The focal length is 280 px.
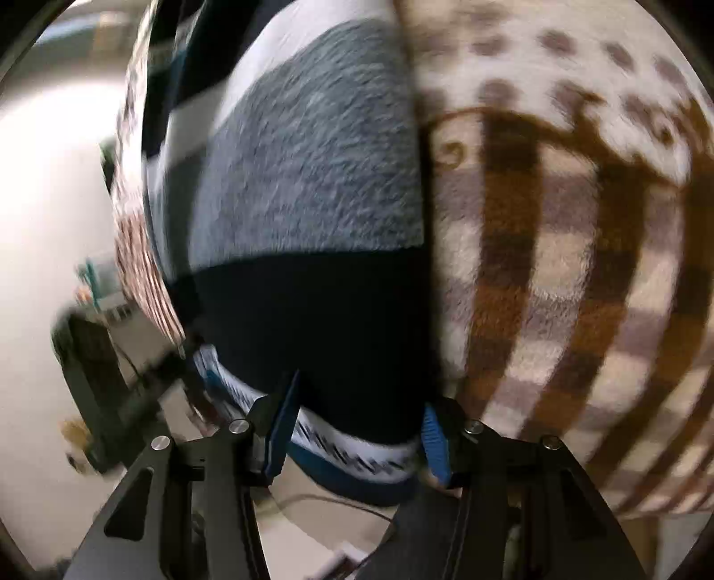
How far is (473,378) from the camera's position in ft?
0.30

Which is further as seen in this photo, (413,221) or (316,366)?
(316,366)

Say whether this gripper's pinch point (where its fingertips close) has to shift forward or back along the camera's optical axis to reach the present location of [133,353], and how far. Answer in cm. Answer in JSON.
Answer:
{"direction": "forward", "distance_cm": 118.5}

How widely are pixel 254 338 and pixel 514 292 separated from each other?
119mm

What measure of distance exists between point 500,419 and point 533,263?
60mm

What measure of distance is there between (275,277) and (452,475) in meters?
0.09

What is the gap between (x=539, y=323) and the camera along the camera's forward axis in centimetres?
7.1

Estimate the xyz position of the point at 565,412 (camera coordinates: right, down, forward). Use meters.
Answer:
(0.072, 0.037, 0.071)

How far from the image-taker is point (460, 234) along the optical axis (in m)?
0.08

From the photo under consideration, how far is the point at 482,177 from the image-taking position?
0.07 metres

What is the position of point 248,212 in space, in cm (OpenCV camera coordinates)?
(-4.5, -3.9, 10.6)

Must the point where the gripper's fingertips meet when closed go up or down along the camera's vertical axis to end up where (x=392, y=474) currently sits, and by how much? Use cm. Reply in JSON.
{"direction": "down", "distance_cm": 4.4}

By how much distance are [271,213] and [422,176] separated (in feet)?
0.18

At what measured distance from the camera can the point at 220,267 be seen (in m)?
0.14

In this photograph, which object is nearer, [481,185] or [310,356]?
[481,185]

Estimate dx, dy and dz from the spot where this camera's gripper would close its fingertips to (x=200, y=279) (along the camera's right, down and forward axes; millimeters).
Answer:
(-101, -53, 29)

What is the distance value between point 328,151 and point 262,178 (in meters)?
0.03

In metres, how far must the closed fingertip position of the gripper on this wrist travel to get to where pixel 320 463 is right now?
0.06

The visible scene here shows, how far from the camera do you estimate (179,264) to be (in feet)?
0.55

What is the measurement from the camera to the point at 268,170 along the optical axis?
9.0cm

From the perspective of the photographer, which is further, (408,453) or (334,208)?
(408,453)

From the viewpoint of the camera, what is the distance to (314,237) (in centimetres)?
8.7

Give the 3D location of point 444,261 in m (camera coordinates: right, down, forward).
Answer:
(0.028, -0.014, 0.084)

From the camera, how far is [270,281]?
0.357ft

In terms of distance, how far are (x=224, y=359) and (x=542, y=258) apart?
192 millimetres
